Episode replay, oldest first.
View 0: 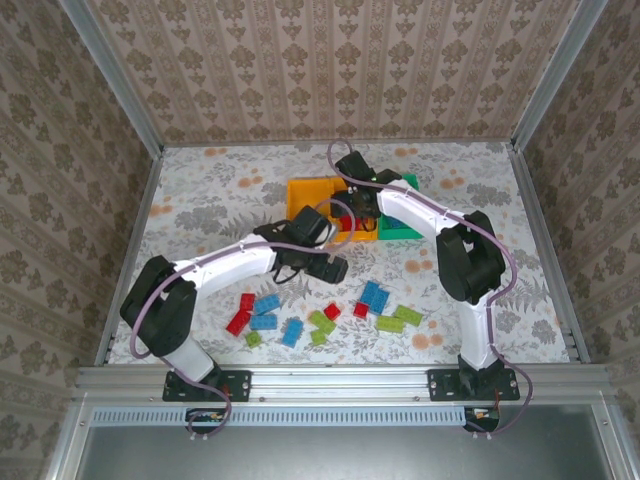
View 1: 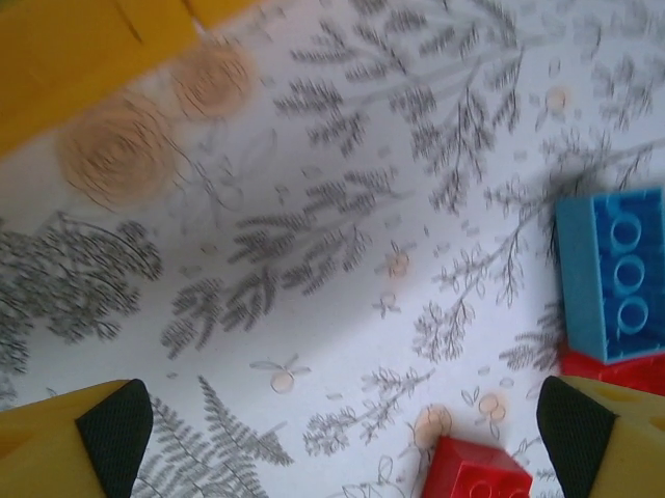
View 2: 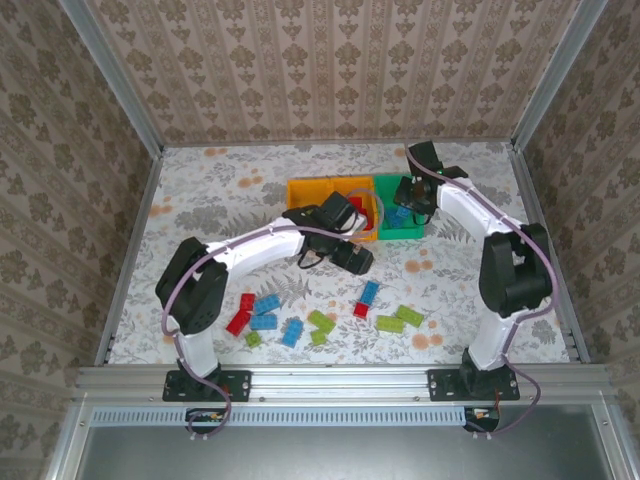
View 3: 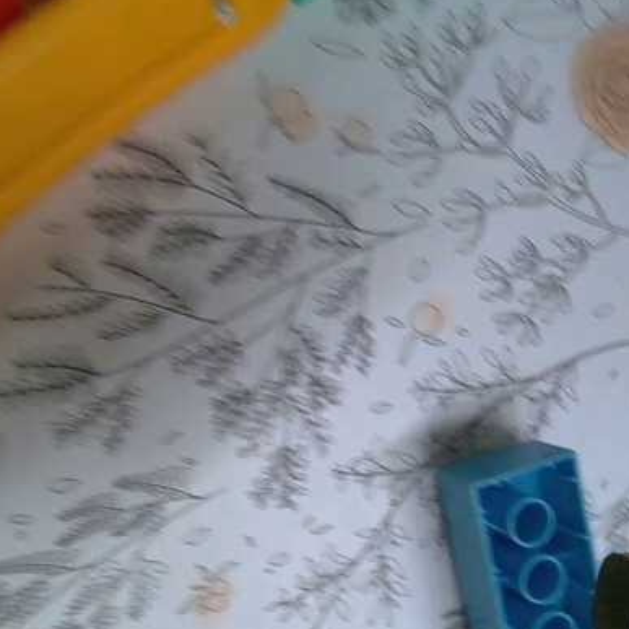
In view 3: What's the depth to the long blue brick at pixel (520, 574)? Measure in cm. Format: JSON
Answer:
{"value_cm": 16.5}
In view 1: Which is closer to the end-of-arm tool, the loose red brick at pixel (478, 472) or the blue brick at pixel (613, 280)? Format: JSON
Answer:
{"value": "loose red brick"}
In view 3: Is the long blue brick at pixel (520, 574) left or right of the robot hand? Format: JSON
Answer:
{"value": "right"}
